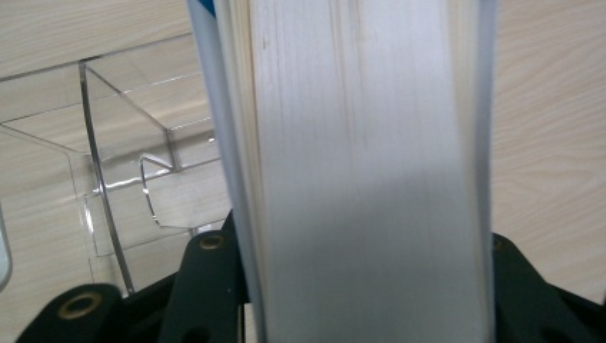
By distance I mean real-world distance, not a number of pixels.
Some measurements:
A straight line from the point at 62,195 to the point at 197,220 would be 4.9 inches long.
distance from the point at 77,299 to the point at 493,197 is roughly 13.0 inches
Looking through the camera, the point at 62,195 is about 10.9 inches away.
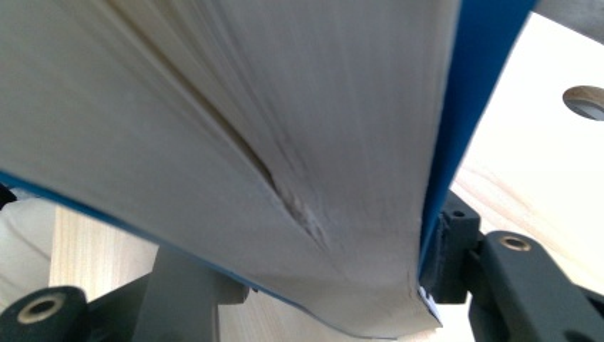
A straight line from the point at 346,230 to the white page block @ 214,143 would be 1.3 inches long.
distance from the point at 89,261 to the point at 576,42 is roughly 21.5 inches
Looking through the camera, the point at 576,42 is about 13.7 inches away.
